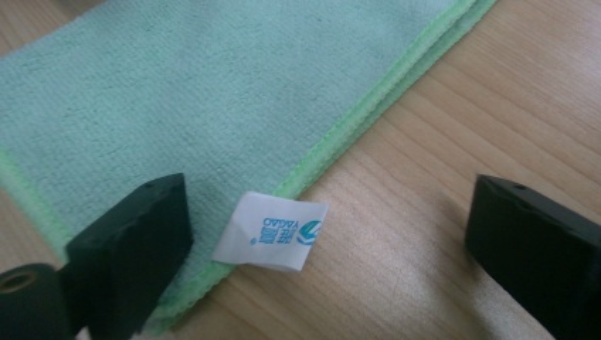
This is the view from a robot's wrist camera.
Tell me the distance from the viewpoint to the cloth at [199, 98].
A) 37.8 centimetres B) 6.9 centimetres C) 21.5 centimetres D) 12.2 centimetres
D)
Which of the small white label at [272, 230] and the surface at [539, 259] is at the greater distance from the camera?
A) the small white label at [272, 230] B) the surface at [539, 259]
A)
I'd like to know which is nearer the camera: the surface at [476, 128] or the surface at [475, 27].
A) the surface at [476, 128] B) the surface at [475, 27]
A)
